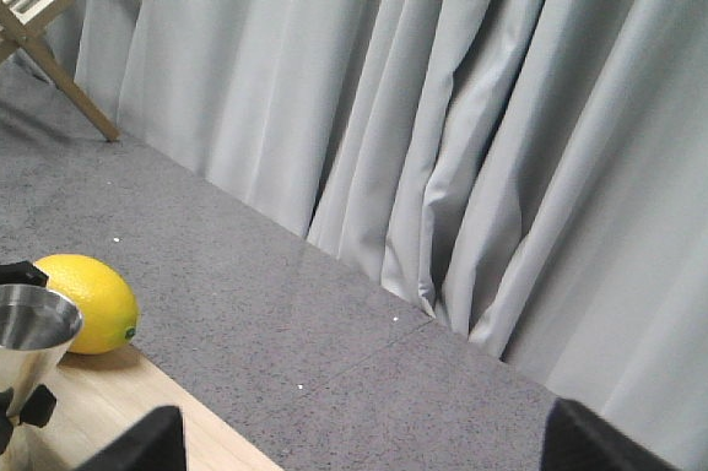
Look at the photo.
If this photo were cropped to just its left half, would most of the jigger survive the crop?

yes

Stitching this image onto the left end of a panorama, would the lemon sit nearer the stitch line than the far edge?

no

